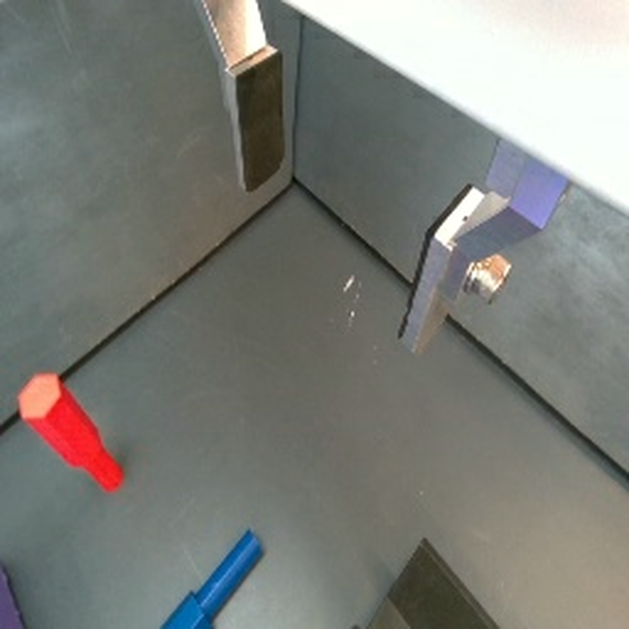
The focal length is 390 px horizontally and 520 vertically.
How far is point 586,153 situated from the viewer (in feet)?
0.20

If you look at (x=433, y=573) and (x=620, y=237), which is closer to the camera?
(x=433, y=573)

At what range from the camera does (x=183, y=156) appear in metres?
0.37

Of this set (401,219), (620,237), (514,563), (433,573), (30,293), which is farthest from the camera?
(401,219)

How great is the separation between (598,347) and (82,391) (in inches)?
16.45

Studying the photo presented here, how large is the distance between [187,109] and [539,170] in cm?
35.0

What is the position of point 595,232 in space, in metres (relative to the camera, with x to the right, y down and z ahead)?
(0.223, -0.049, 0.294)

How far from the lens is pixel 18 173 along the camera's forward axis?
0.30 m

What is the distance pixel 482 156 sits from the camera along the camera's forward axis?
0.34m

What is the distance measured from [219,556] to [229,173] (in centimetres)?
26.8

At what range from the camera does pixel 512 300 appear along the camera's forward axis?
0.32m

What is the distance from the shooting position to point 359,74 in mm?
397

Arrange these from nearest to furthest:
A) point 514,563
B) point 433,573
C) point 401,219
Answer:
point 433,573, point 514,563, point 401,219

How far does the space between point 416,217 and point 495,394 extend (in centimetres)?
13.9

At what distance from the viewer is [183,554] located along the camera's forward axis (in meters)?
0.27

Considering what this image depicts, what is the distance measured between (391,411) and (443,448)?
4.5 cm

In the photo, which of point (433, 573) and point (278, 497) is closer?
point (433, 573)

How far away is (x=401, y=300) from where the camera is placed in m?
0.37

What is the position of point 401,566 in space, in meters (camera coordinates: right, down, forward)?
(0.065, 0.129, 0.264)

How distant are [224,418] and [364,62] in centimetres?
30.0

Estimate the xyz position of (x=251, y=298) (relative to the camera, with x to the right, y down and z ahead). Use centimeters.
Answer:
(-5.3, -1.3, 36.9)

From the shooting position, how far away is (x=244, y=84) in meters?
0.13

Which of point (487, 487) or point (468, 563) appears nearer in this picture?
point (468, 563)
